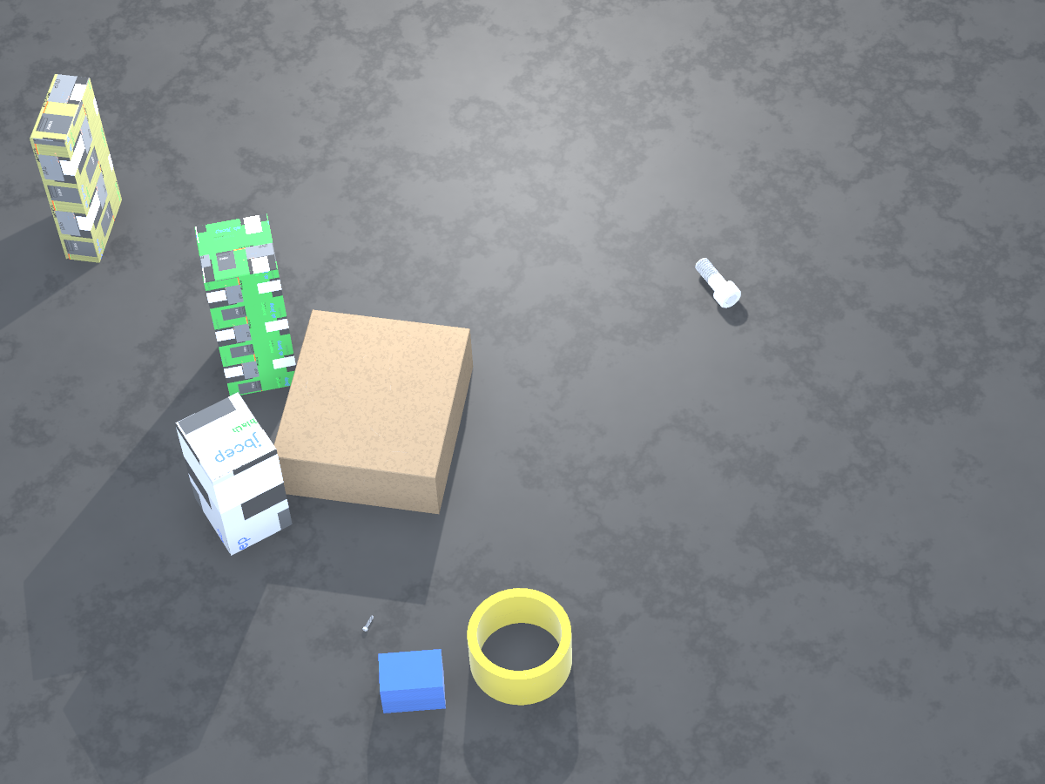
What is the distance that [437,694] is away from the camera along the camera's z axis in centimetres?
207.2

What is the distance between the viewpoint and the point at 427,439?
218.7 centimetres

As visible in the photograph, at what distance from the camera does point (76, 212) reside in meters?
2.340

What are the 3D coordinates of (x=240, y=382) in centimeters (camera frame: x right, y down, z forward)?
(-27.6, -0.9, 228.5)

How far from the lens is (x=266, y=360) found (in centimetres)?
226.4

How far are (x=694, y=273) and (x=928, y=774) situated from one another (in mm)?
591

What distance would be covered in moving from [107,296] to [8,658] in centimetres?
42.1

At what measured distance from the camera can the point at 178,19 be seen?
260.4 cm

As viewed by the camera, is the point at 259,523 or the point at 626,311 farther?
the point at 626,311

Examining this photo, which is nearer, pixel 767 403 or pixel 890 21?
pixel 767 403

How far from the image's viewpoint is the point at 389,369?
2235 millimetres

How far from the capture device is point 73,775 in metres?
2.067

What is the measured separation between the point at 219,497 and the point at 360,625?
0.579 feet

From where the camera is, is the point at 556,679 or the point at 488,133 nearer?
the point at 556,679

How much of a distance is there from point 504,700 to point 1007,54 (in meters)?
0.951

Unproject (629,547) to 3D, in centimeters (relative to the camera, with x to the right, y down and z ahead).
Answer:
(10.0, 14.6, 218.6)

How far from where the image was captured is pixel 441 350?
7.371 ft
